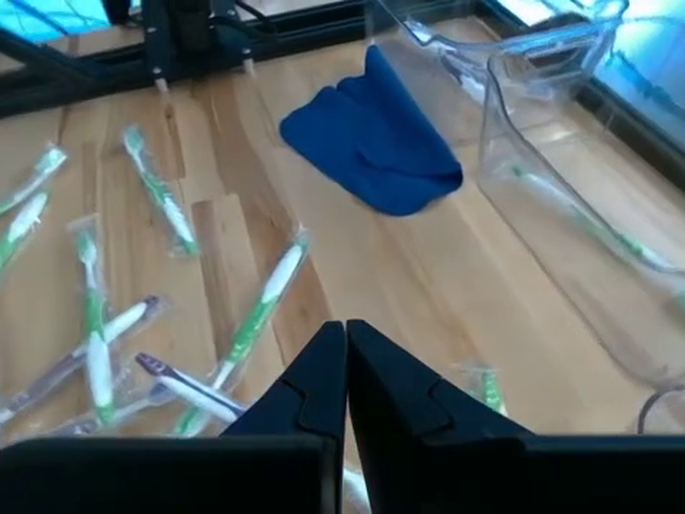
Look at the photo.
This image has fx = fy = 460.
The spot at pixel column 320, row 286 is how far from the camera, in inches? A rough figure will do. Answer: 14 inches
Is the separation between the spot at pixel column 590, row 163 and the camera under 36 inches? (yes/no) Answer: yes
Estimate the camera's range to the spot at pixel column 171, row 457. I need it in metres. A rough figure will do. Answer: 0.03 metres
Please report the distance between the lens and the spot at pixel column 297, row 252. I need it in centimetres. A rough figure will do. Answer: 37 centimetres
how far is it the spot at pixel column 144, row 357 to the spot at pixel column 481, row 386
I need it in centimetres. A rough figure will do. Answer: 22 centimetres
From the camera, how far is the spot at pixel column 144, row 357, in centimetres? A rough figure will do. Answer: 29 centimetres
